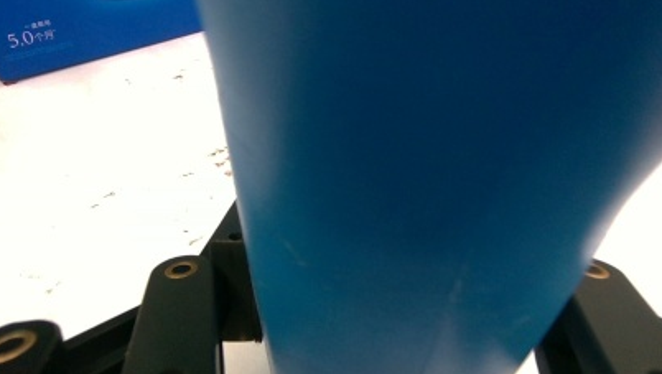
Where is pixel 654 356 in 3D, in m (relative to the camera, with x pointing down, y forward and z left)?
(0.026, 0.055, -0.049)

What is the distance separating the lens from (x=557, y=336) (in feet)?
0.226

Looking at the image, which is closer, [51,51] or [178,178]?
[178,178]

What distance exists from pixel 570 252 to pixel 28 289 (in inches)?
8.27

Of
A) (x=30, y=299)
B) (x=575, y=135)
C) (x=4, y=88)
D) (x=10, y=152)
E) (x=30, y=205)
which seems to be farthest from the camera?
(x=4, y=88)

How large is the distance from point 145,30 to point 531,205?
0.397 metres

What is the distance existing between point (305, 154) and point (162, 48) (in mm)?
377

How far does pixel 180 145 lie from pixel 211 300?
20.2 centimetres

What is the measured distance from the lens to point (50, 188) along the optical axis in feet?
0.687

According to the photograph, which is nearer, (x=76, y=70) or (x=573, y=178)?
(x=573, y=178)

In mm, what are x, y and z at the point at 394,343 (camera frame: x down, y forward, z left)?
(27, 63, -11)

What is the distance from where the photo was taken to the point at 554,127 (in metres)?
0.037

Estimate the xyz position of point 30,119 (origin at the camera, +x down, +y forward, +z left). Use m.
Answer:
(-0.050, 0.259, 0.221)

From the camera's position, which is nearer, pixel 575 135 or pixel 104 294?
pixel 575 135

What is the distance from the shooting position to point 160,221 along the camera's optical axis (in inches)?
7.71

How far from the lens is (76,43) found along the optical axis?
311mm

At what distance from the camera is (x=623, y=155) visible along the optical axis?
41 millimetres

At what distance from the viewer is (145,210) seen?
7.92 inches

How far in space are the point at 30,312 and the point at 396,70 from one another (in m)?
0.195

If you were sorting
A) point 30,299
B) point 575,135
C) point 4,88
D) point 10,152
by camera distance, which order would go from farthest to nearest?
point 4,88 > point 10,152 > point 30,299 > point 575,135

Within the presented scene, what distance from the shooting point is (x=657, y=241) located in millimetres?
203

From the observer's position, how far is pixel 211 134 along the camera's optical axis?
256mm
